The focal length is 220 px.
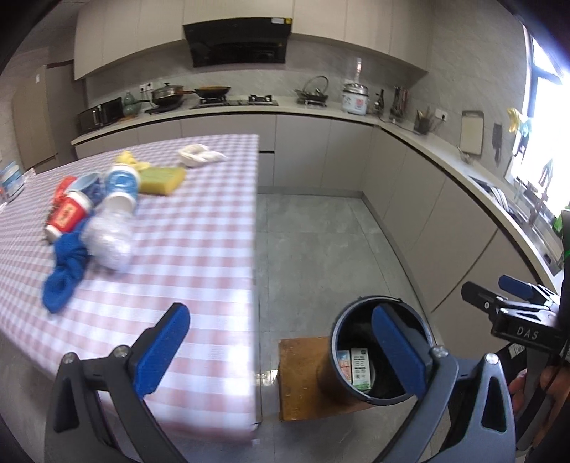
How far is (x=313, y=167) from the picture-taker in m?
1.788

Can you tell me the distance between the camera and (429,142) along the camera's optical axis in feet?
3.987

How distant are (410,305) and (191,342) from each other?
1.391 meters

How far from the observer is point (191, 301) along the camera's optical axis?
0.193 meters

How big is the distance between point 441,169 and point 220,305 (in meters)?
1.278

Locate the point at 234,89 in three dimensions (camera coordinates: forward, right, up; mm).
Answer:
(1695, -427, 1489)

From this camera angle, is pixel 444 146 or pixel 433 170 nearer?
pixel 433 170

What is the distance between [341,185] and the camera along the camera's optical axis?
6.300 feet

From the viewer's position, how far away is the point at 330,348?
0.351 meters

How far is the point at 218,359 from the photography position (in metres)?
0.154

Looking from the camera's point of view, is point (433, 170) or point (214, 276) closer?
point (214, 276)

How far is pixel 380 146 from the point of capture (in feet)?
4.932

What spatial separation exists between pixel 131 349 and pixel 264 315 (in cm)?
109.4

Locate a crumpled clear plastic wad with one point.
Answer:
(108, 238)

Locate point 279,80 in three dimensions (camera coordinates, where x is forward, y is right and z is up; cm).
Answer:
(166.0, 0.8, 155.7)

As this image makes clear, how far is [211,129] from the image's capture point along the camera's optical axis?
1484mm

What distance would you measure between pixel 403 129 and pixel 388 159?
1.180ft

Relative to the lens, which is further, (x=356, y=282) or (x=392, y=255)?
(x=392, y=255)
